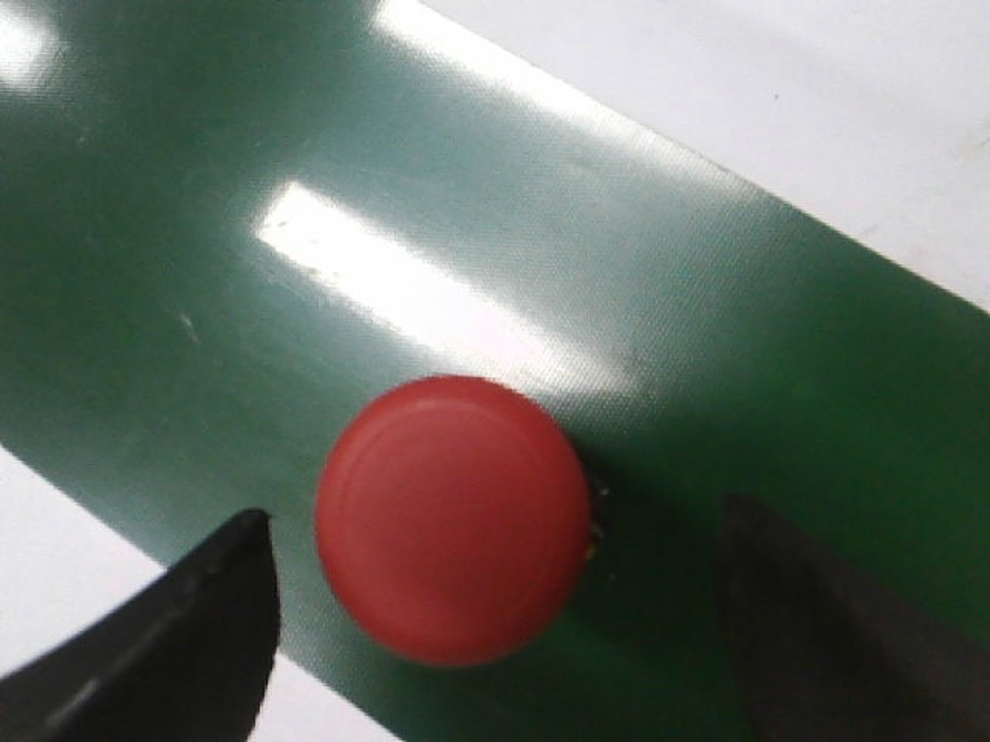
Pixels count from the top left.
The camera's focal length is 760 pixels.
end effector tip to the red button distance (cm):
2
